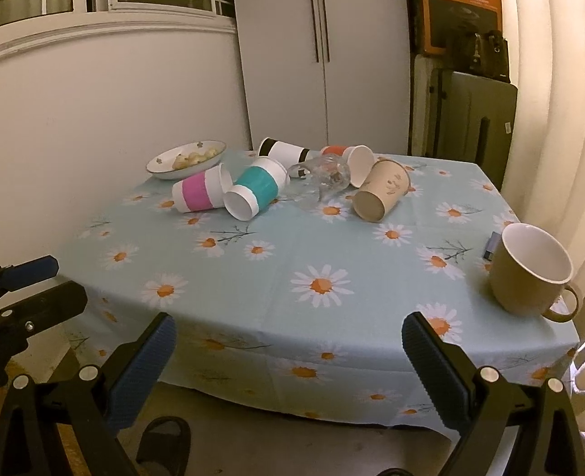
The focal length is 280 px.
Is the camera more than 38 cm away from the spot at pixel 138,141? Reply YES or NO.
Answer:
YES
Compared with the spot at pixel 227,399, is the spot at pixel 311,296 closer to the camera? Reply YES or NO.
Answer:
YES
Depth estimate for the spot at pixel 234,118, please. Answer in cm. Leave out the unit.
Answer:
157.8
Give me the depth of the spot at pixel 517,247. Answer in cm. Leave out the unit.
Answer:
23.9
What's the distance to the spot at pixel 446,219 from the camera position in cm? Leave out the unit.
Answer:
38.2
What depth would a depth sensor at the camera report for the spot at pixel 503,150 in cm? Leave out the unit.
Answer:
92.9
The spot at pixel 517,247 to the spot at pixel 227,399, how far in cm? Leave out the unit.
Answer:
47.6
